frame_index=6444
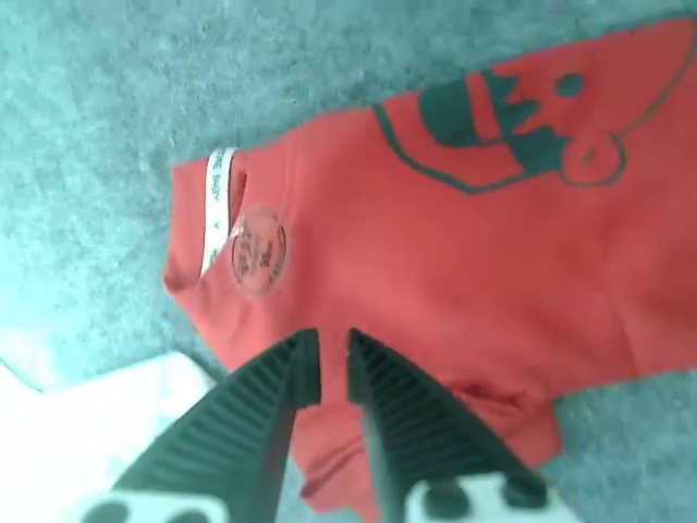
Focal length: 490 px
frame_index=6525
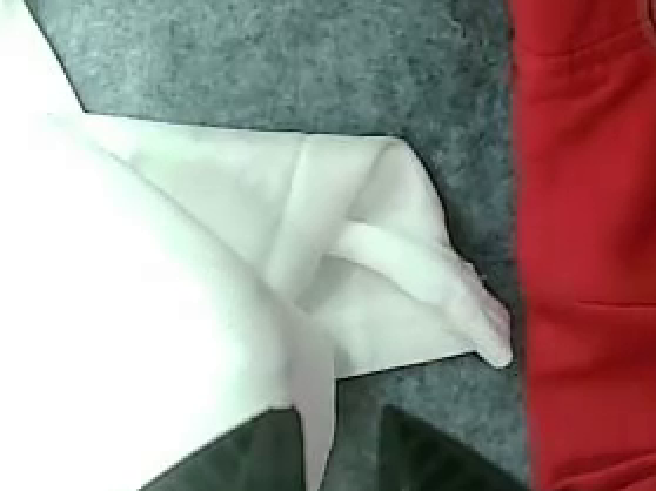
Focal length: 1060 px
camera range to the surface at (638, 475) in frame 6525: 24.8 centimetres
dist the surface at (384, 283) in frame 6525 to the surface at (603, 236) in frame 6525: 5.4 centimetres
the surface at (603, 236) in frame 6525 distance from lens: 23.5 centimetres
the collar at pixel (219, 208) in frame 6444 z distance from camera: 19.9 centimetres
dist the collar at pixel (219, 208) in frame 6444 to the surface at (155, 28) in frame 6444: 8.7 centimetres
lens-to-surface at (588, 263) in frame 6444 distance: 21.6 centimetres
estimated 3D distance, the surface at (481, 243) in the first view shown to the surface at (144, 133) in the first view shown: 15.8 centimetres
